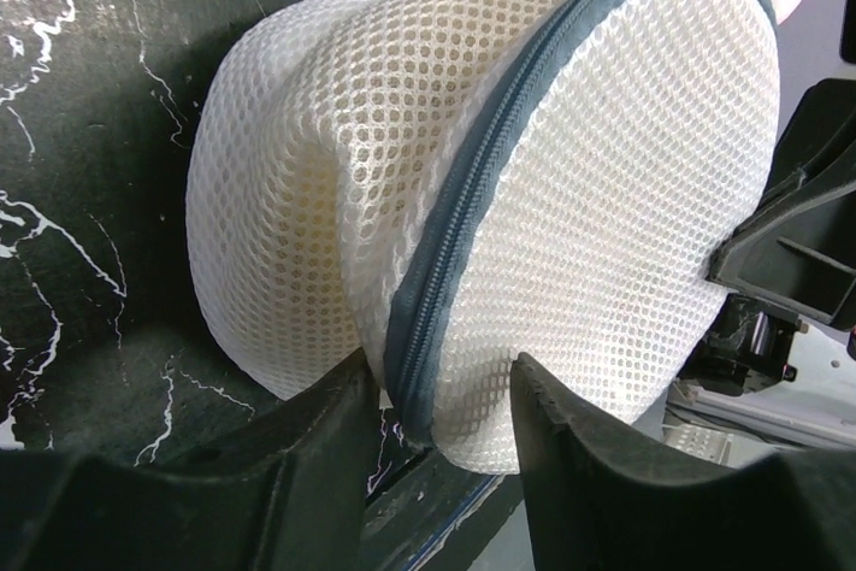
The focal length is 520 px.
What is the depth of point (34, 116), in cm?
13.3
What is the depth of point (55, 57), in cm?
13.5
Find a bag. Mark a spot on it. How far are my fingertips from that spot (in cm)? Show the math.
Where the fingertips would meet: pixel (442, 356), depth ≈ 14.9 cm
Bag: pixel (479, 165), depth ≈ 10.8 cm
Ahead = object depth - fingertip depth = 10.8 - 14.9 = -4.1 cm
Right of the fingertips ≈ 0.8 cm
Down from the fingertips ≈ -4.4 cm
Straight-line distance = √(ahead² + right² + down²) = √((-4.1)² + 0.8² + (-4.4)²) = 6.1 cm
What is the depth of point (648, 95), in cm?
13.5
